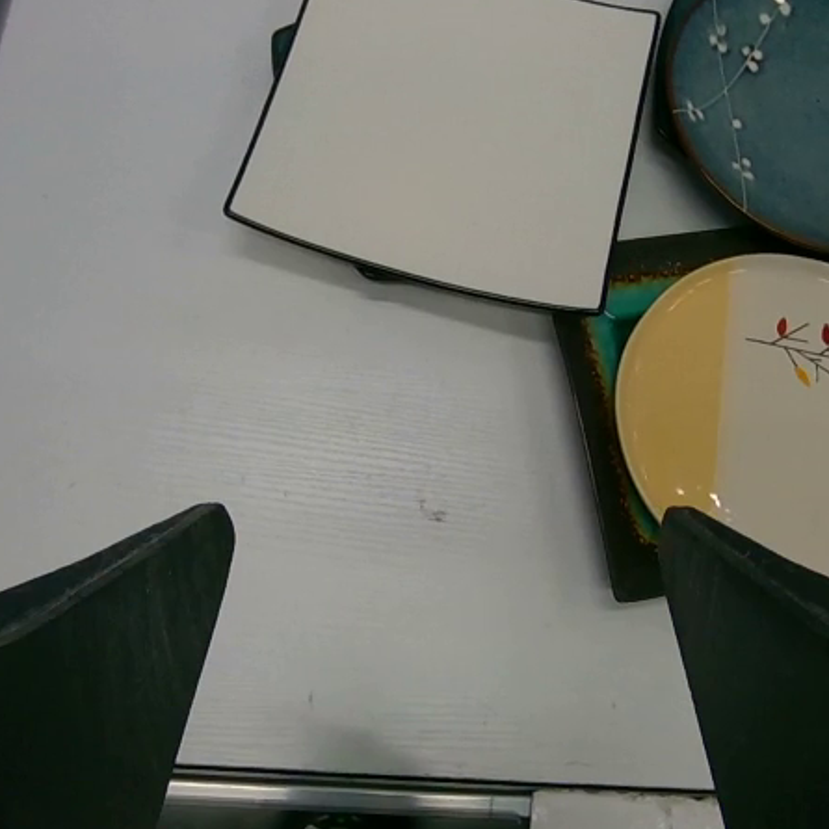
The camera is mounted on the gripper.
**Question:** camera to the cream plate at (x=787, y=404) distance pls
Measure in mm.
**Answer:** 446 mm.

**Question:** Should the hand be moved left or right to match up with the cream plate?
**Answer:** Right.

